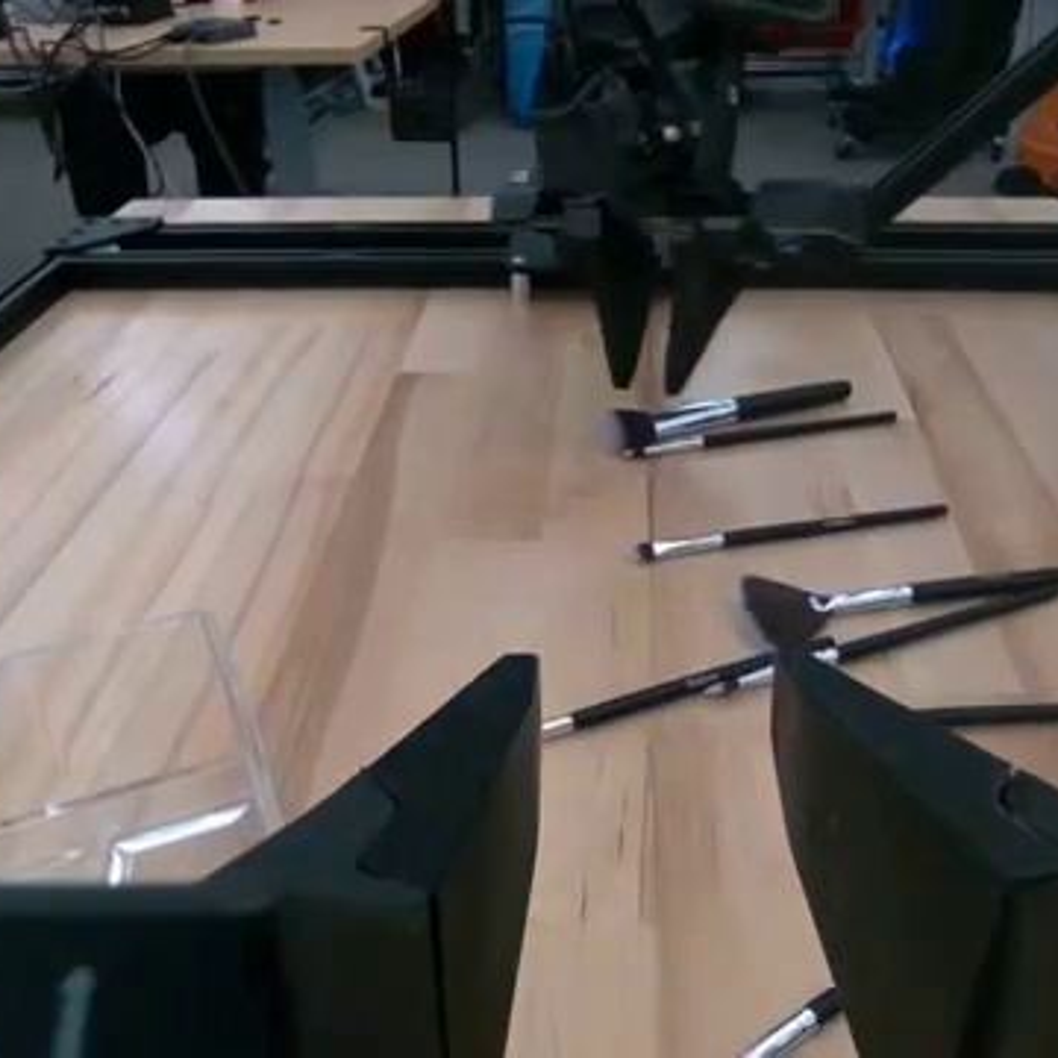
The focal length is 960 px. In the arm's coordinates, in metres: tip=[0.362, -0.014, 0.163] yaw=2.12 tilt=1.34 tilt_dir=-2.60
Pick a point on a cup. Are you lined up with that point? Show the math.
Cup: at (113, 750)
Where the gripper would land if it went straight down: below the picture
Offset right in the picture ~ -0.168 m
Offset up in the picture ~ 0.150 m
Picture right, in the arm's axes = (cos(yaw), sin(yaw)) = (cos(2.12), sin(2.12)) = (-0.522, 0.853)
Picture up, in the arm's axes = (-sin(yaw), cos(yaw)) = (-0.853, -0.522)
Move = offset right * picture right + offset up * picture up = -0.168 * (-0.522, 0.853) + 0.150 * (-0.853, -0.522) = (-0.040, -0.222) m
New position = tip + move = (0.362, -0.014) + (-0.040, -0.222) = (0.322, -0.236) m
Length of the move = sqrt((-0.040)**2 + (-0.222)**2) = 0.226 m
Lined up (within 0.02 m)? 0.226 >= 0.02, so no
